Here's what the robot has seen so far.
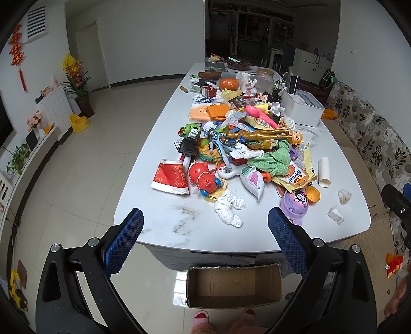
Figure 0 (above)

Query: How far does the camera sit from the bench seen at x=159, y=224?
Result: 332mm.
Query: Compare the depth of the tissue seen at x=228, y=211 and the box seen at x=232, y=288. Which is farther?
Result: The box.
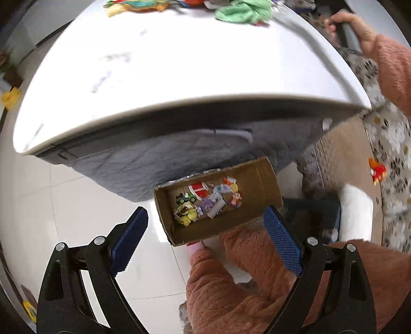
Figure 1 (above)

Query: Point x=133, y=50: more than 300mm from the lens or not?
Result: No.
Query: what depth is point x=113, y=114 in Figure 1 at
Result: 114mm.
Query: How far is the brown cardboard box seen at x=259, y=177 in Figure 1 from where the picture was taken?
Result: 603mm.
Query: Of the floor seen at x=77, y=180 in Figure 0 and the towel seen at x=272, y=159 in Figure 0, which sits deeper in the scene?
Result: The floor.
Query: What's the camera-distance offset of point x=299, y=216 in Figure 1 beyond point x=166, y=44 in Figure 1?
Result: 525mm.
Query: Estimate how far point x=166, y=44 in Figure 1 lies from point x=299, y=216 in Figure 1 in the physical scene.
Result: 831mm.
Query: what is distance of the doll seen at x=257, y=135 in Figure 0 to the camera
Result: 374mm.
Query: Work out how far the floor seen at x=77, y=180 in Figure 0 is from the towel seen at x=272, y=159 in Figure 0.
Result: 1819mm.
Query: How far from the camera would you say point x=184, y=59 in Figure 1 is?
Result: 138mm.
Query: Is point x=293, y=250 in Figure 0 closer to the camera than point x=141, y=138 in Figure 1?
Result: Yes.
